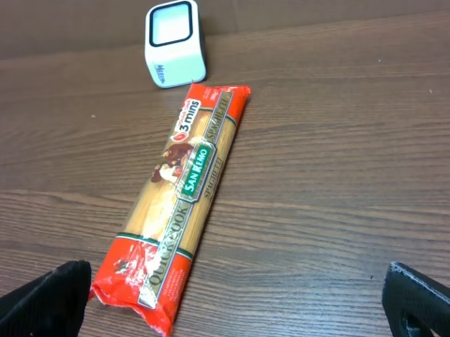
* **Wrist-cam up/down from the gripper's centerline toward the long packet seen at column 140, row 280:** Down.
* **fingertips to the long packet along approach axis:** 12.6 centimetres.
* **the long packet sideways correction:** 8.3 centimetres to the left.
